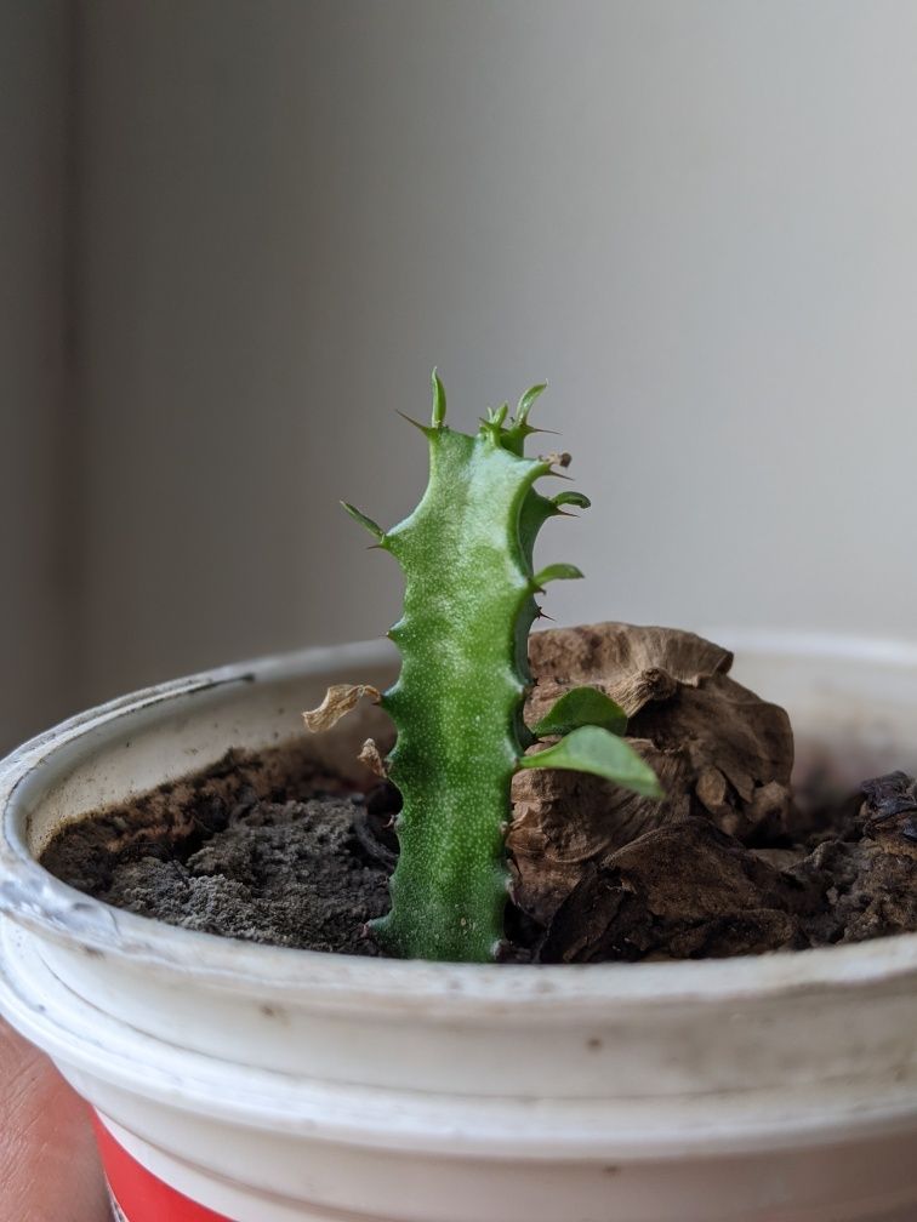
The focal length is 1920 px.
<question>Is the small green leaf seen at (599, 760) in front of the dried brown leaf seen at (337, 704), as seen from the camera? (Y/N)</question>
<answer>Y.</answer>
<question>depth of the spot at (590, 928) relative to the spot at (209, 995), how much more
Roughly is fine.</question>
<answer>4 cm.</answer>
<question>Find the distance between the spot at (497, 1004) and the camera. Roughly is fine.</question>
<answer>17 cm.</answer>
<question>please estimate depth for the spot at (215, 961)
Roughly is fine.</question>
<answer>18 cm.</answer>
<question>Distance between the small green leaf seen at (599, 760) and the dried brown leaf seen at (337, 704) please
Roughly is fine.</question>
<answer>5 cm.</answer>
